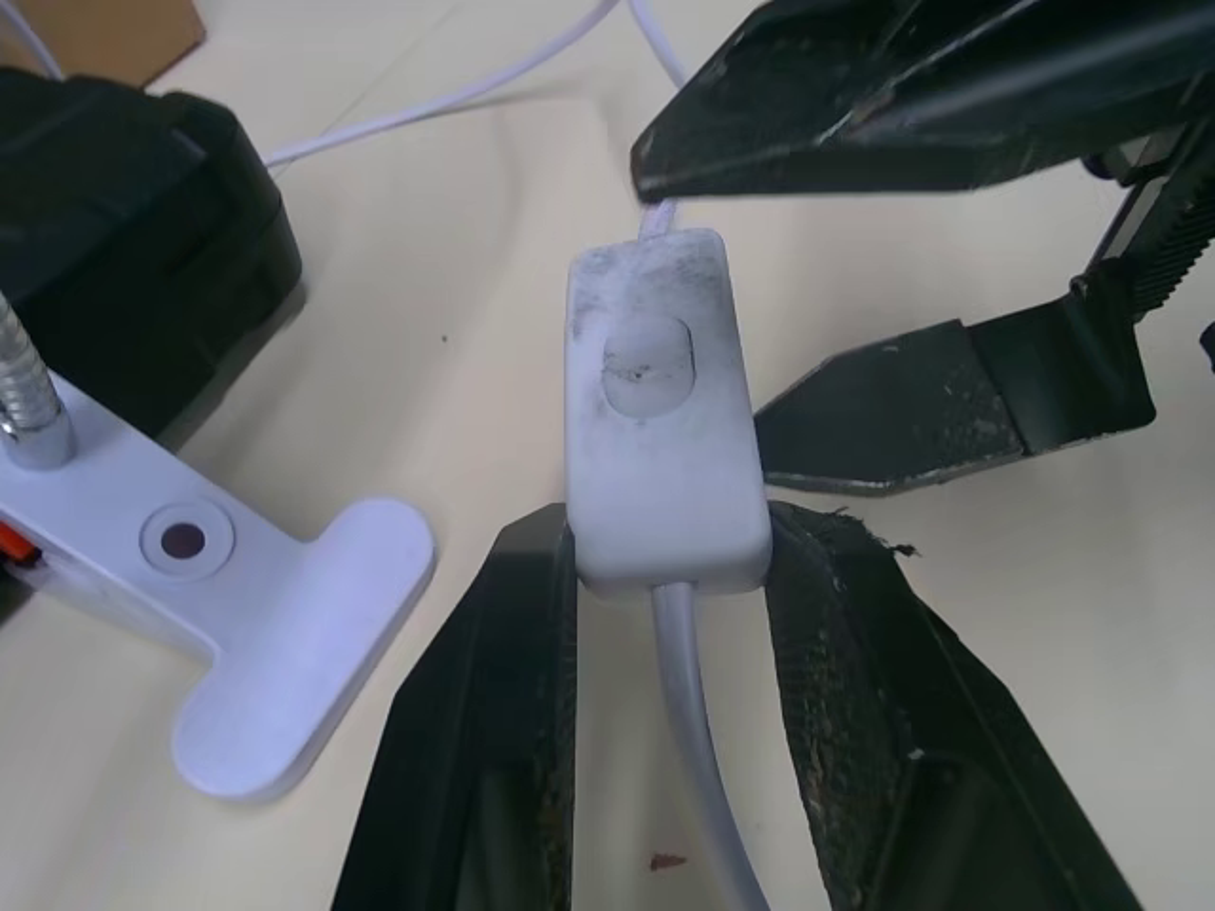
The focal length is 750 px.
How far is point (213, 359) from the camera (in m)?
0.235
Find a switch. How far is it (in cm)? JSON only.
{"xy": [663, 407], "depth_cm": 10.0}
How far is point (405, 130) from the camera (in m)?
0.339
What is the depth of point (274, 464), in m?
0.221
